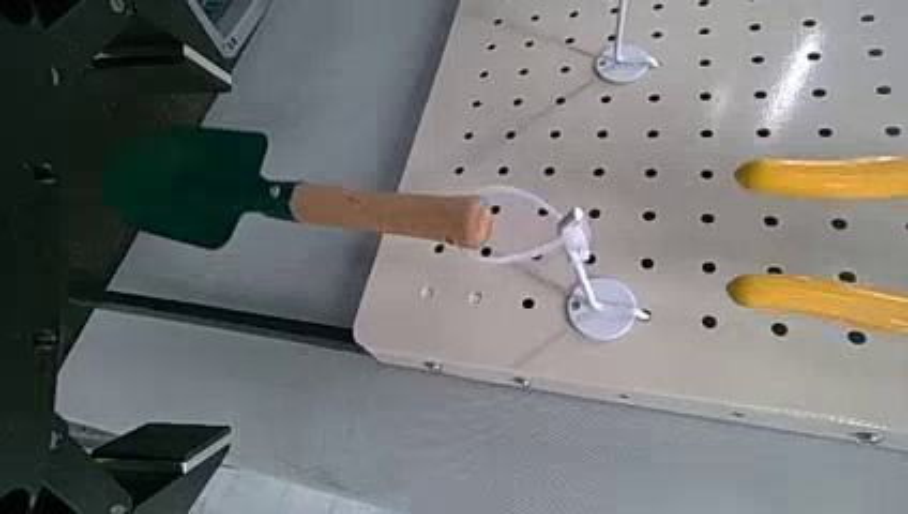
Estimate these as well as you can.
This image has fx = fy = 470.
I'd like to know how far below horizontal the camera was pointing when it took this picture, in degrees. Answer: 59
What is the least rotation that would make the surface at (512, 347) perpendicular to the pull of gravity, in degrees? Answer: 0
